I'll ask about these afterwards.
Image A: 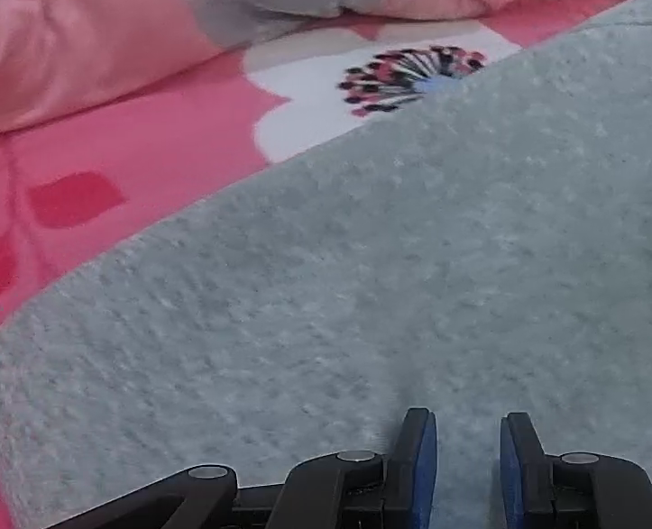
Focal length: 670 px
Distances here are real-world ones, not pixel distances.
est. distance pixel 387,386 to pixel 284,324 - 34 millimetres
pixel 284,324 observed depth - 183 millimetres
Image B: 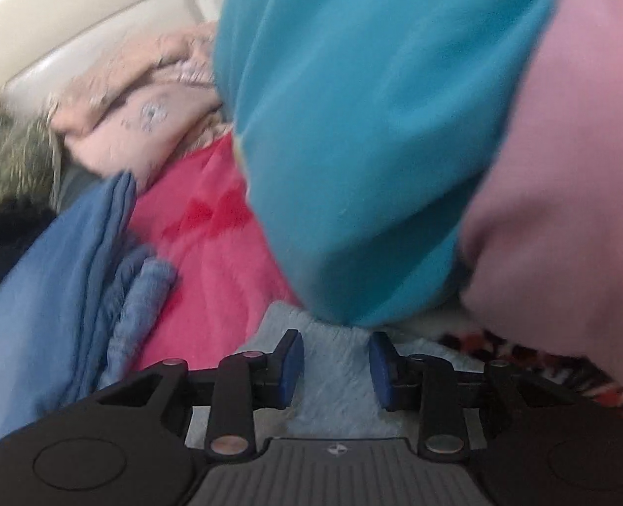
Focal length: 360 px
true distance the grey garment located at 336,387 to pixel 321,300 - 30 millimetres
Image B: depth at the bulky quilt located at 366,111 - 87 millimetres
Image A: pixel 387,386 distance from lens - 167 millimetres
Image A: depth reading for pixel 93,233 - 302 millimetres
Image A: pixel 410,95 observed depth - 400 millimetres
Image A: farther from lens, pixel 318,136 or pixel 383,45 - pixel 383,45
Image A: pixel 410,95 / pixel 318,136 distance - 73 millimetres
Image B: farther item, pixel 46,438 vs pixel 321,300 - pixel 321,300
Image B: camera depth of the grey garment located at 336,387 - 120 millimetres
